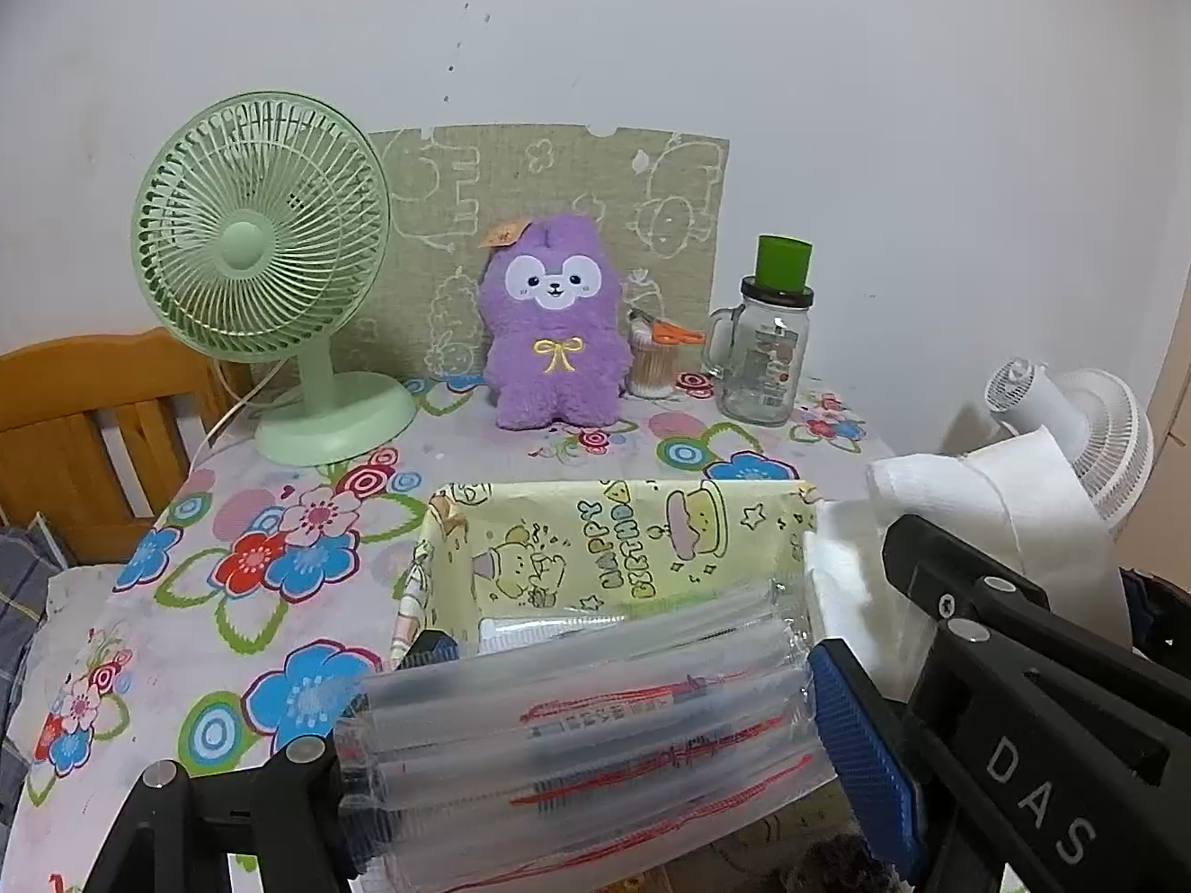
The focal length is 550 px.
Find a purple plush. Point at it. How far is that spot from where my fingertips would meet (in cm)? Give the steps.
Where the fingertips would meet: pixel (628, 637), depth ≈ 13.1 cm
Purple plush: pixel (561, 358), depth ≈ 48.3 cm
Forward = object depth - fingertip depth = 48.3 - 13.1 = 35.2 cm
Right of the fingertips ≈ -6.0 cm
Down from the fingertips ≈ -15.5 cm
Distance = sqrt(forward^2 + right^2 + down^2) = sqrt(35.2^2 + (-6.0)^2 + (-15.5)^2) = 38.9 cm
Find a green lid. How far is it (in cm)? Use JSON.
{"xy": [781, 269], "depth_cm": 46.7}
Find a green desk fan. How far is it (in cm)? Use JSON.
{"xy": [262, 212], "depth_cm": 27.8}
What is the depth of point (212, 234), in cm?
27.0
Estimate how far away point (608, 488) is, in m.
0.266
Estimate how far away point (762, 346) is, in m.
0.507
